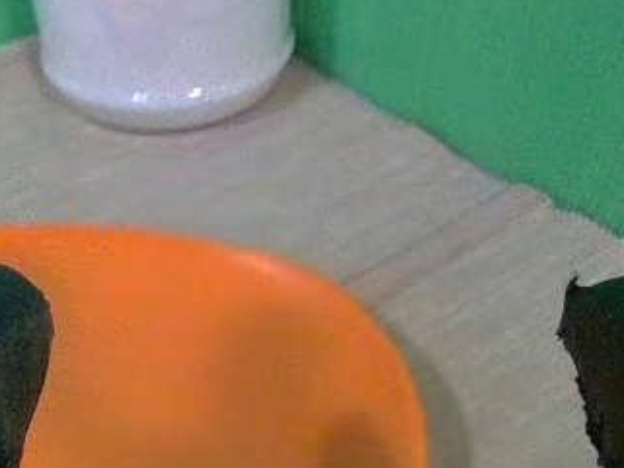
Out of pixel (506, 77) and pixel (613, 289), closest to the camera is pixel (613, 289).
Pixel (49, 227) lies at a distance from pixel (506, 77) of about 16.3 centimeters.
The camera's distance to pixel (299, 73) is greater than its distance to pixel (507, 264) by 9.5 centimeters.
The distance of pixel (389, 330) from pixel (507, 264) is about 5.1 centimeters.
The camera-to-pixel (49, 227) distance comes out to 25.8 centimeters.
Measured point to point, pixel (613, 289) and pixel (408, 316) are 15.0 centimeters apart.
